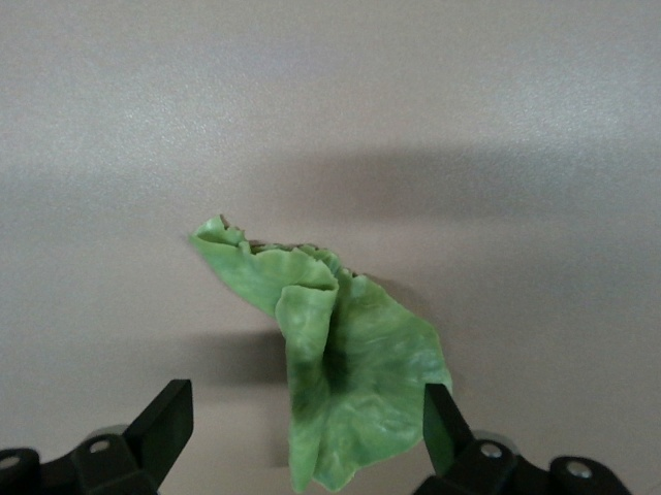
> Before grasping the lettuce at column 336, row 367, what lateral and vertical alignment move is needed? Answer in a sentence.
Shift it 1.1cm to the right and 0.5cm up.
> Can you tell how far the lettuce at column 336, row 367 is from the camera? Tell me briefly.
Roughly 19.0cm from the viewpoint.
